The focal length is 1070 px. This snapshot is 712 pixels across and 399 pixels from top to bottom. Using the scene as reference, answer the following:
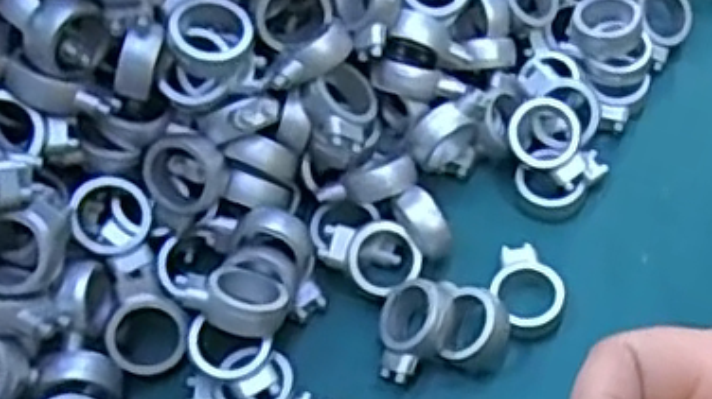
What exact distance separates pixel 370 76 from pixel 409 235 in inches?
2.27

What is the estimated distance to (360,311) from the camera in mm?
375

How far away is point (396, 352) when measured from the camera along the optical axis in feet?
1.15

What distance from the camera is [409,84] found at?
37.9 centimetres

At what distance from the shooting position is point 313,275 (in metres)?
0.37

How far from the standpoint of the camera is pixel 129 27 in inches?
13.77

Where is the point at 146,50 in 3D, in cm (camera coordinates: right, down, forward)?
(-6.3, -4.6, 35.5)

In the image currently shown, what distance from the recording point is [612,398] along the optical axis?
0.811 feet

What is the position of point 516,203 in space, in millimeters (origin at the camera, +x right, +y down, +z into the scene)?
(58, 1, 387)

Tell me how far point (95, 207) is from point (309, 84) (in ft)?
0.27

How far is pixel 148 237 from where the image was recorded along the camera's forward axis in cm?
37.2

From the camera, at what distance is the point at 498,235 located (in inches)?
14.93

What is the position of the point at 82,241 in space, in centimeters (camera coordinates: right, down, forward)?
(-8.6, 1.4, 36.3)

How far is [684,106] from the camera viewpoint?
1.324 ft
